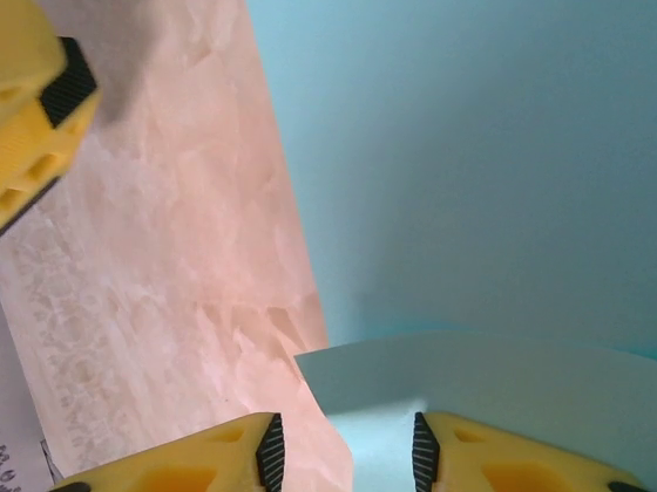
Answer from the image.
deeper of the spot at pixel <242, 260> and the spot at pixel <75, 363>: The spot at pixel <75, 363>
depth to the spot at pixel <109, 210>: 0.190 m
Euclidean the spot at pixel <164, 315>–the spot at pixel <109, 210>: 0.050 m
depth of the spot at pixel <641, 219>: 0.056 m
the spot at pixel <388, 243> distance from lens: 0.087 m
